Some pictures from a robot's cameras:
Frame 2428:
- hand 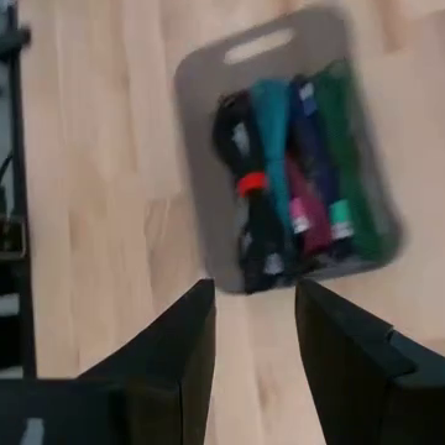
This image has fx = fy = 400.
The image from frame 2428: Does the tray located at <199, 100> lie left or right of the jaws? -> Left, that's it.
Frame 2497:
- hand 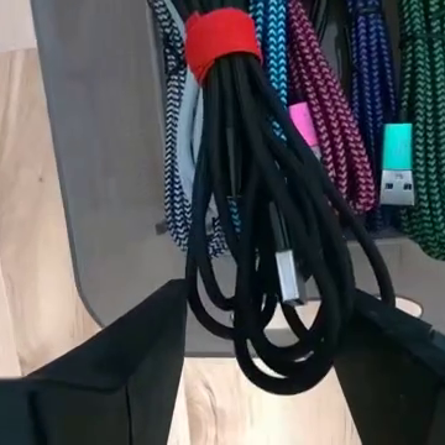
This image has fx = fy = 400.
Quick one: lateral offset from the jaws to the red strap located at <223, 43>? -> 1.0 centimeters to the left to line up with the red strap located at <223, 43>.
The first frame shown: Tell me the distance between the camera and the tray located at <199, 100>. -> That's 40.8 centimeters.
